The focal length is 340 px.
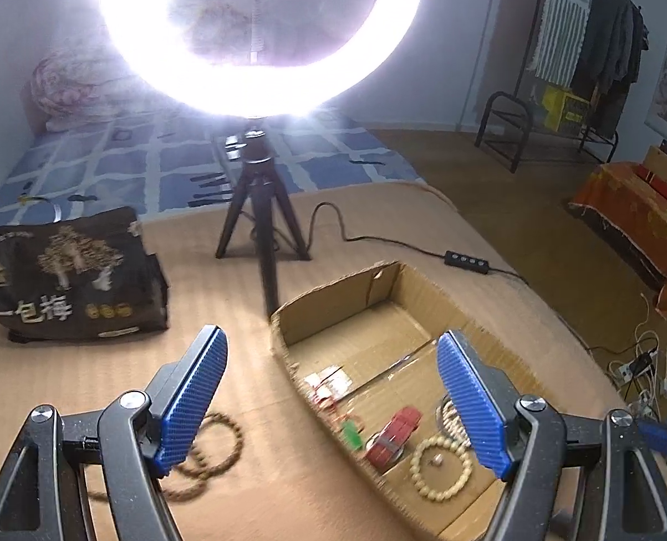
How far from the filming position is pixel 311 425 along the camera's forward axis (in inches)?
11.36

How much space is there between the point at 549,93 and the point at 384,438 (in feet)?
7.160

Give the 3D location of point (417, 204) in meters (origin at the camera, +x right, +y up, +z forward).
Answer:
(0.152, 0.117, 0.593)

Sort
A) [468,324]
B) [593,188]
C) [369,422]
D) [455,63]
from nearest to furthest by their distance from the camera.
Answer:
[369,422] < [468,324] < [593,188] < [455,63]

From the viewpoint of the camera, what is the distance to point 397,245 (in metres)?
0.496

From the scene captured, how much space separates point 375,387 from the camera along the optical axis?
32.0 cm

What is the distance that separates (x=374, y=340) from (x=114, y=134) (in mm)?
825

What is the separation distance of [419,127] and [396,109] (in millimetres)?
219

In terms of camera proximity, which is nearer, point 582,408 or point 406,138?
point 582,408

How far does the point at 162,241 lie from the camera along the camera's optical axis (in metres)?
0.439

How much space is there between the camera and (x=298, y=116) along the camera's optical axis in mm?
905

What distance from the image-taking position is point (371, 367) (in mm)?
335

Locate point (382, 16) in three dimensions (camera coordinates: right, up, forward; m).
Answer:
(0.041, 0.205, 0.219)

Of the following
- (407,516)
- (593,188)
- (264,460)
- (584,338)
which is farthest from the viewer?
(593,188)

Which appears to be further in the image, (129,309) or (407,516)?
(129,309)

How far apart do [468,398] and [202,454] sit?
25.3cm

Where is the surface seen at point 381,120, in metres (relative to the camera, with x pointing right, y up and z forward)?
(0.270, 0.827, 1.750)

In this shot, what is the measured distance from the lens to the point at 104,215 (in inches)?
9.67

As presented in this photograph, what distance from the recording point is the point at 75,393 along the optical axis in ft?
0.843

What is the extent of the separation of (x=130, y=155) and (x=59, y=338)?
50.2 centimetres

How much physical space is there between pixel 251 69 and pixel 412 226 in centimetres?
37.1

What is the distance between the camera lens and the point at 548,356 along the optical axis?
36.8cm
